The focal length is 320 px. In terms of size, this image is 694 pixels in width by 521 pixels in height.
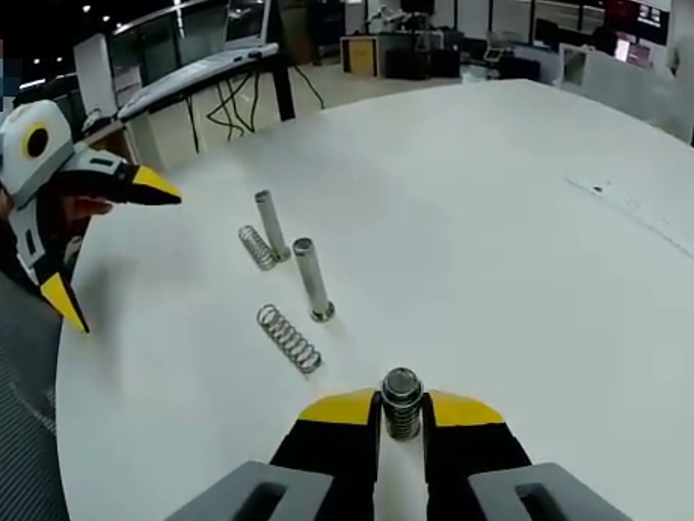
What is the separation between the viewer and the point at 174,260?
0.275 meters

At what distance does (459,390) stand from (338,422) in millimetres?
95

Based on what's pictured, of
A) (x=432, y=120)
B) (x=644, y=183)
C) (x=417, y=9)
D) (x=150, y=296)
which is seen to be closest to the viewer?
(x=150, y=296)

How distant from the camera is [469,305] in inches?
7.68

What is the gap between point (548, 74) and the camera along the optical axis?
2972mm

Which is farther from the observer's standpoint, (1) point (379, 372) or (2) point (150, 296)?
(2) point (150, 296)

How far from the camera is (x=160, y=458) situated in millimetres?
138

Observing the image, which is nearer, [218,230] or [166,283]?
[166,283]

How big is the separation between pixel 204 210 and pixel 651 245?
474 mm

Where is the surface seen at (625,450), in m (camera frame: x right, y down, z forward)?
(0.142, 0.106, 0.098)

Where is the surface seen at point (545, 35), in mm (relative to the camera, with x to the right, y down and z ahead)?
(2756, -3346, 3138)

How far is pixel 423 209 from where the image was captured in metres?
0.283

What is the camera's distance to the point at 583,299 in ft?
0.589

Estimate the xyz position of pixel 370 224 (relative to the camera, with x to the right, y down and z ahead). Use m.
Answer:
(0.020, -0.031, 0.275)

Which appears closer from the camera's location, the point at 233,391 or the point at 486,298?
the point at 233,391

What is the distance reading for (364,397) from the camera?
0.335 feet

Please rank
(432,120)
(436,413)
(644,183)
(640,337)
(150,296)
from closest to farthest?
1. (436,413)
2. (640,337)
3. (150,296)
4. (644,183)
5. (432,120)

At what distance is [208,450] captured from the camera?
143mm

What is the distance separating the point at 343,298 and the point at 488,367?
10.4 centimetres

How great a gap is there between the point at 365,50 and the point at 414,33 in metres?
0.798

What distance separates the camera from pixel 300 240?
174 millimetres

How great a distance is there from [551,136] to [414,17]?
4.914 meters

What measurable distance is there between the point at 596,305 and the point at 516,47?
472.1 cm
